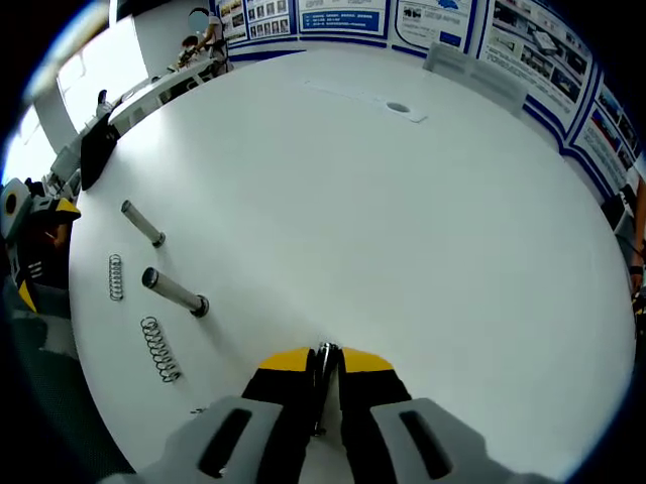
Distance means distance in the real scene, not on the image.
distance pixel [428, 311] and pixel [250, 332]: 12.1 centimetres
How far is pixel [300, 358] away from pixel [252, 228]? 11.1 centimetres
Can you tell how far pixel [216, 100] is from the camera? 33.9 centimetres
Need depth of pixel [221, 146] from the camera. 23.1 centimetres
